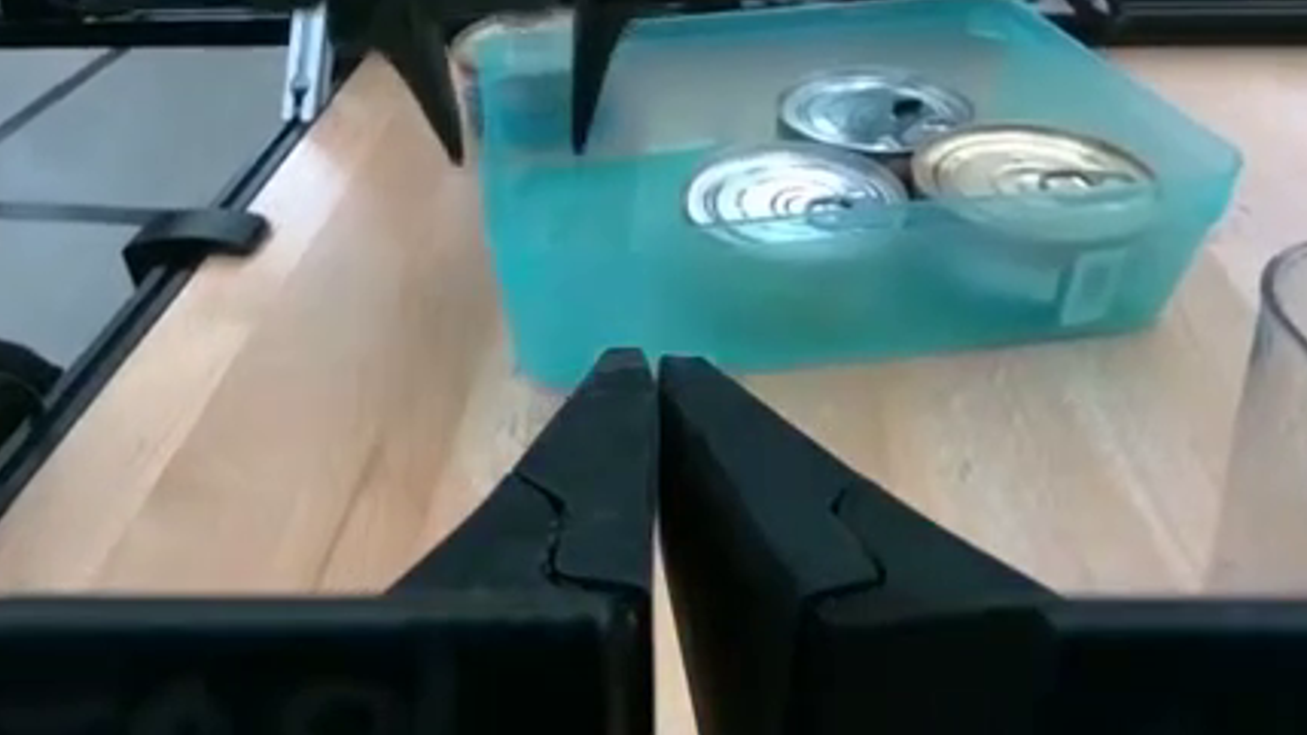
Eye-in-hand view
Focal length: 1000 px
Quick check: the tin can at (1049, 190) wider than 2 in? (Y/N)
Y
